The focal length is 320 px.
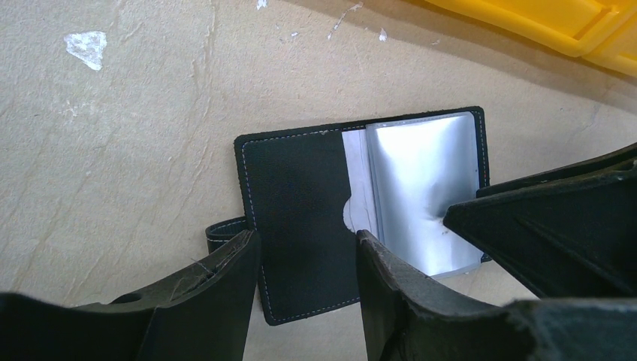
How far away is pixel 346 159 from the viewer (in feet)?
0.594

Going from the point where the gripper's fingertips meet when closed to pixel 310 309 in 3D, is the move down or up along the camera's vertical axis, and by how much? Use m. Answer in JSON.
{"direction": "down", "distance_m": 0.046}

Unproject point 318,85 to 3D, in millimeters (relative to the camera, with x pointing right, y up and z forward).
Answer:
(-3, 55, 180)

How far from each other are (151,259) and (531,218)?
18.3 centimetres

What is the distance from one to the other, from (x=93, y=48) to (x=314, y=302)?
6.61 inches

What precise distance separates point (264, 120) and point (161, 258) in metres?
0.089

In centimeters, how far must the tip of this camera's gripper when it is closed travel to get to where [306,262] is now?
3.6

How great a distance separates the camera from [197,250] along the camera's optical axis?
16.9 centimetres

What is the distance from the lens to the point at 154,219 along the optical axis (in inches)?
6.36

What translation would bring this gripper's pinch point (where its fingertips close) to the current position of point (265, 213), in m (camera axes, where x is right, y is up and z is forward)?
(-0.023, 0.009, 0.021)

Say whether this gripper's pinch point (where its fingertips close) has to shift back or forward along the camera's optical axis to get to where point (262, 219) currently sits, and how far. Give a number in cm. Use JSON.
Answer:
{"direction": "forward", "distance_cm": 2.1}

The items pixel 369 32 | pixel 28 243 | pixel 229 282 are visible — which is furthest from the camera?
pixel 369 32

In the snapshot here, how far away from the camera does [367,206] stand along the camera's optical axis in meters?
0.188

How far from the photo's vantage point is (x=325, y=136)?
0.176 metres

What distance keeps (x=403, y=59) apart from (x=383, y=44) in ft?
0.051

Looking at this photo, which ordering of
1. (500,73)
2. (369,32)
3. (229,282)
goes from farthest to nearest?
(500,73) > (369,32) > (229,282)

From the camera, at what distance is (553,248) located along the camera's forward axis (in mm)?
138

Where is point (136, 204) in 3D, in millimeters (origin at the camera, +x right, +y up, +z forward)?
(-92, -10, 158)

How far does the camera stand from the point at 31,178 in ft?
0.474

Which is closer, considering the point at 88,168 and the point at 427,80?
the point at 88,168

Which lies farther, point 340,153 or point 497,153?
point 497,153

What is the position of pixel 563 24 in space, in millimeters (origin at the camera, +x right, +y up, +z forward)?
(137, 91, 182)

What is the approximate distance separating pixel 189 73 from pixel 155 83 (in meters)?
0.017

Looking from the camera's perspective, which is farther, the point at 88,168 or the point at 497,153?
the point at 497,153

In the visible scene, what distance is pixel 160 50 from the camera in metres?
0.155

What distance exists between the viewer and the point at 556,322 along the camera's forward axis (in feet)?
0.102

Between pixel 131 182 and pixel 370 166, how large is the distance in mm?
125
